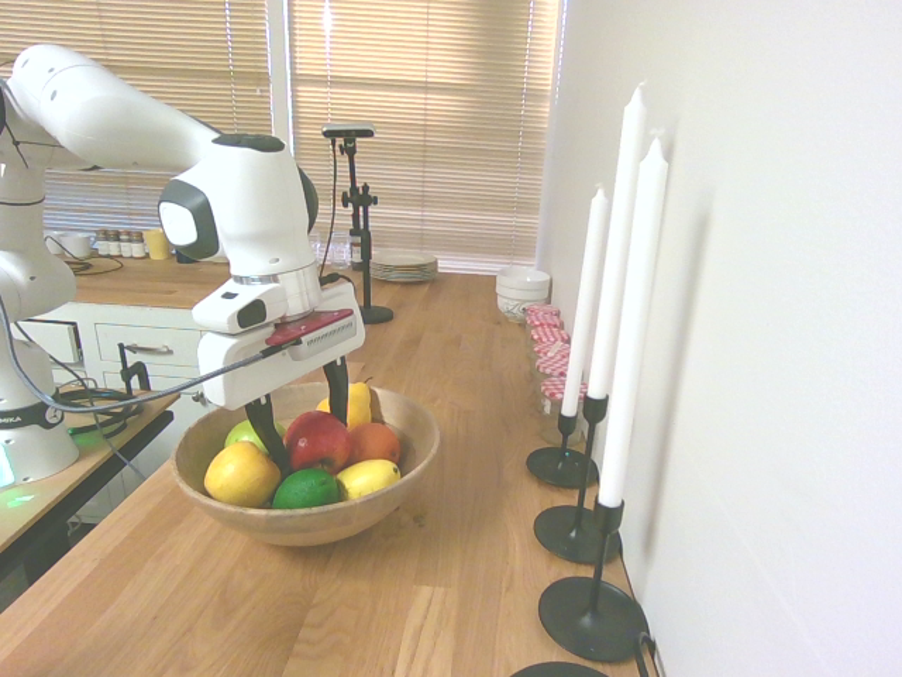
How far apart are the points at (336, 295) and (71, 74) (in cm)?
40.7
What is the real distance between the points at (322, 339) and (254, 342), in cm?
8.6
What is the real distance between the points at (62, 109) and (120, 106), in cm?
6.1
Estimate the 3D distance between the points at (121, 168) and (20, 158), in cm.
17.3
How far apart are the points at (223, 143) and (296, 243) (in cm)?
11.1
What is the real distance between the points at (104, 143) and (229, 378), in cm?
35.3
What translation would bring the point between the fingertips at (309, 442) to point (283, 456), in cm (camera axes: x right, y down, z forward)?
-1.8, 0.8, -4.0
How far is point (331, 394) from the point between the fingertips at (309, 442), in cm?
6.2
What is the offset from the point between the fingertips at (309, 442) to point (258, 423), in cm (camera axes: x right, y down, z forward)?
-4.0, -3.1, -5.9
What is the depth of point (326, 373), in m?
0.662
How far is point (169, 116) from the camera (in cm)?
68.1
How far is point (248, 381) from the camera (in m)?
0.562
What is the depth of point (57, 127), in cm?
65.2
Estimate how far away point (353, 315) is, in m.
0.660
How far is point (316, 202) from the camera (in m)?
0.668
